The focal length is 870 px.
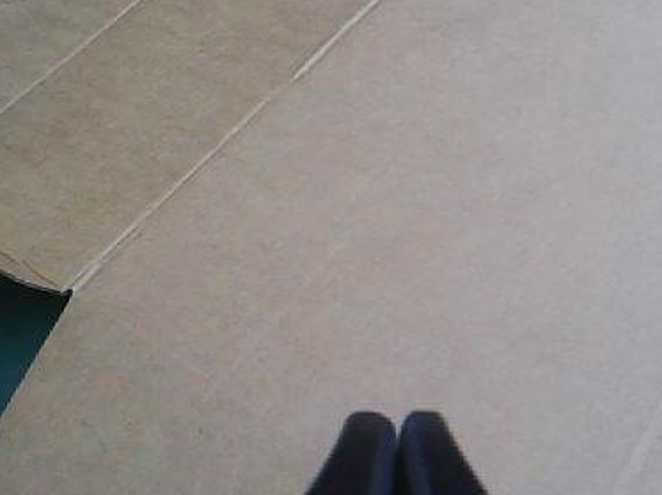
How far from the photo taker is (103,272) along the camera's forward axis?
320 mm

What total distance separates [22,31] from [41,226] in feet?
0.382

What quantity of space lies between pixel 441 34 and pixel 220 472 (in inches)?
8.03

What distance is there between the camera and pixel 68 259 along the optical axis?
1.067ft

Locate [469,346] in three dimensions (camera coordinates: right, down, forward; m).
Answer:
(0.045, 0.032, 0.283)

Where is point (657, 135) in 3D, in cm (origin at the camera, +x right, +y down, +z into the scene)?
(12.3, -4.2, 32.4)

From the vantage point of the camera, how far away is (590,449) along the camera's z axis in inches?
10.19

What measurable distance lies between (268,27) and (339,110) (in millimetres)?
61

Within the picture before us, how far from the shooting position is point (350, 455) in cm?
10.4

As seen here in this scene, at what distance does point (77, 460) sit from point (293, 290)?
87mm

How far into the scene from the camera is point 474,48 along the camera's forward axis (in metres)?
0.363

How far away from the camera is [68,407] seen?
29.0 cm

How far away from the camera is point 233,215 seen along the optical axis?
0.327m

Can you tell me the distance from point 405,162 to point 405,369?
3.45 inches

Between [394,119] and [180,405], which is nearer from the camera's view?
[180,405]

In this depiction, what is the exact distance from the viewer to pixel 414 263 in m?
0.305

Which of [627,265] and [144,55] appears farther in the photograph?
[144,55]

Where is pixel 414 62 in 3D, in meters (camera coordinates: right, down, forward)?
(0.035, -0.077, 0.362)

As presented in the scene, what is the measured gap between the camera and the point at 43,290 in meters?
0.313

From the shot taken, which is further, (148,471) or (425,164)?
(425,164)

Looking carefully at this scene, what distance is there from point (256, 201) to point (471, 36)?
4.68 inches
